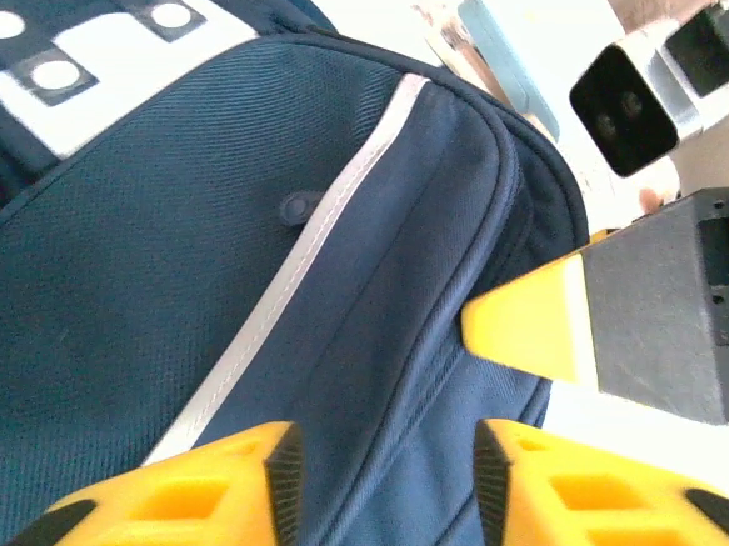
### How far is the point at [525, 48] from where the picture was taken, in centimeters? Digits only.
48.7

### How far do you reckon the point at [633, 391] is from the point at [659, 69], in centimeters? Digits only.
10.1

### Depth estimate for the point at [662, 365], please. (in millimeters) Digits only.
119

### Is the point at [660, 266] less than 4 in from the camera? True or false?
False

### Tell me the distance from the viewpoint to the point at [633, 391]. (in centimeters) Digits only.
12.0

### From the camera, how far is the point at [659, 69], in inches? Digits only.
5.8

